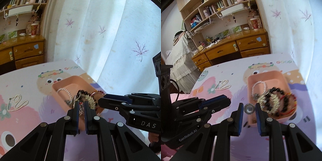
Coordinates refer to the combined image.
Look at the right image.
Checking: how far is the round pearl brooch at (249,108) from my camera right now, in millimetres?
Depth: 125 millimetres.
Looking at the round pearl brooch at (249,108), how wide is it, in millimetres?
About 20 millimetres, judging by the image.
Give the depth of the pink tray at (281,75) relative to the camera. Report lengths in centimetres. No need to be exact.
Somewhere near 25 centimetres.
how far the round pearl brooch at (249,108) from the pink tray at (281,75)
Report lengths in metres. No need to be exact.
roughly 0.19 metres
